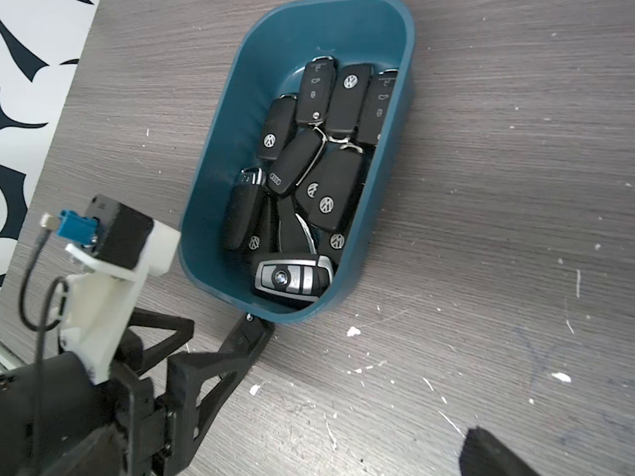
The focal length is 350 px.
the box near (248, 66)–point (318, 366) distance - 0.262 metres
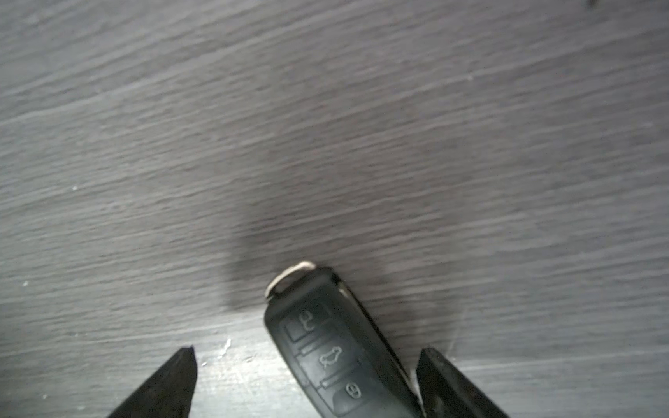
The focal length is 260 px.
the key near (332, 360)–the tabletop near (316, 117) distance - 0.080 metres
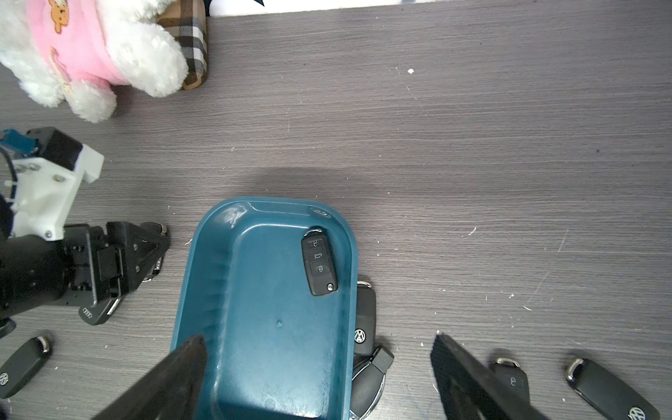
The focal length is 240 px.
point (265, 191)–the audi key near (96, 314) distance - 0.245 metres
